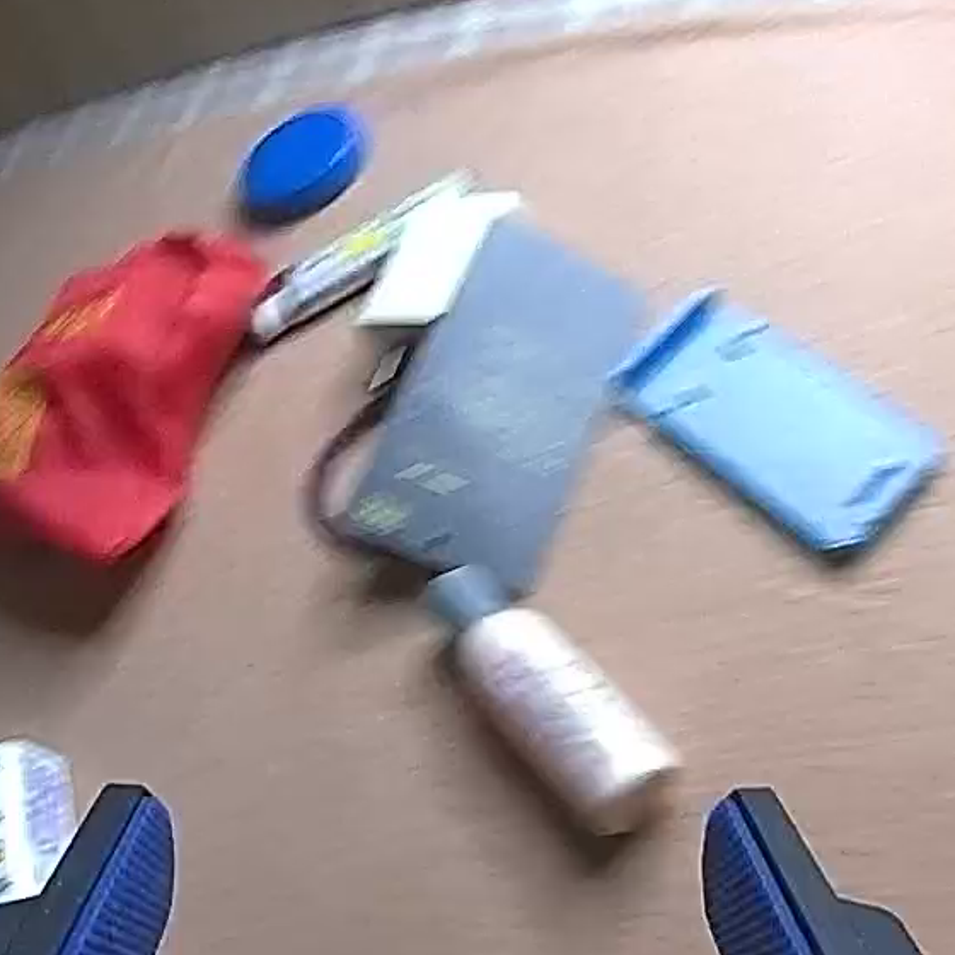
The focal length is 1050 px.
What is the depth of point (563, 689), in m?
0.21
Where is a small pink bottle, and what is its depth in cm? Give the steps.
Position in the image: (567, 705)
Opposite edges: (505, 734), (587, 658)
Size in pixels = sqrt((587 - 505)^2 + (734 - 658)^2) = 112 px
Actual size: about 2.3 cm
Distance from the camera = focal length * actual size / size in pixels = 1050 * 2.3 / 112 = 21.6 cm
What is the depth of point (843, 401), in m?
0.23
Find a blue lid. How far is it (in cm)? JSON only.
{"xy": [307, 161], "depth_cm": 36.3}
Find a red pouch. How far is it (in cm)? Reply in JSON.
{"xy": [104, 415], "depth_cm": 30.1}
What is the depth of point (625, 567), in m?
0.24
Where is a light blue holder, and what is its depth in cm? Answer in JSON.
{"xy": [778, 442], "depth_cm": 23.3}
